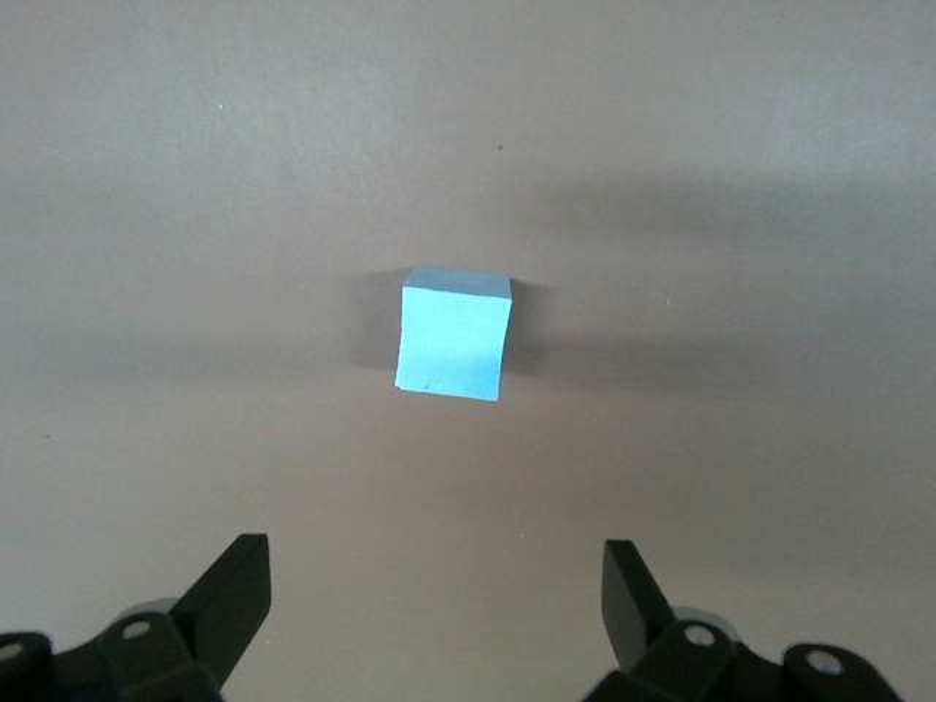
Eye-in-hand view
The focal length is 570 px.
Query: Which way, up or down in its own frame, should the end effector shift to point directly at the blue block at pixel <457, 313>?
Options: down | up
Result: up
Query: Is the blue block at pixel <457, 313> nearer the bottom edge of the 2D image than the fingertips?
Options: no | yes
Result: no
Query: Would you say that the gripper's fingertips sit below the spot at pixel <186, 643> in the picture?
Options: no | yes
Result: no
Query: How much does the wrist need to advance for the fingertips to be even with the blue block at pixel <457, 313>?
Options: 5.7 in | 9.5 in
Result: 5.7 in
